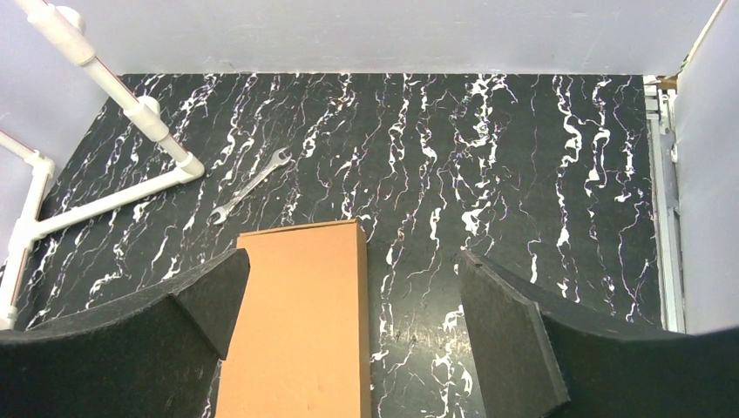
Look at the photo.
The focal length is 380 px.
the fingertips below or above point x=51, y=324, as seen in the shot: above
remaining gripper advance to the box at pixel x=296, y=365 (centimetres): 7.2
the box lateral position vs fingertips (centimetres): left by 8.1
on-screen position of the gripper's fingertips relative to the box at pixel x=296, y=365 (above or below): above
